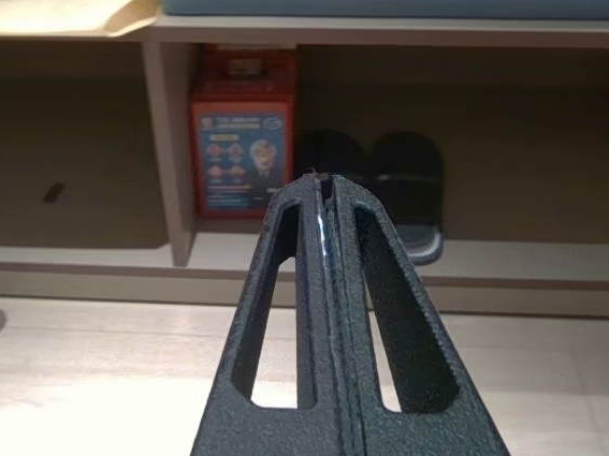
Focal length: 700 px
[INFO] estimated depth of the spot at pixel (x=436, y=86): 4.3 ft
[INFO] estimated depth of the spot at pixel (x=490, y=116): 4.1 ft
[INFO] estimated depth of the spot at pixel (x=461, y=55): 4.2 ft
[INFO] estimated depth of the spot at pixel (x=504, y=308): 3.2 ft
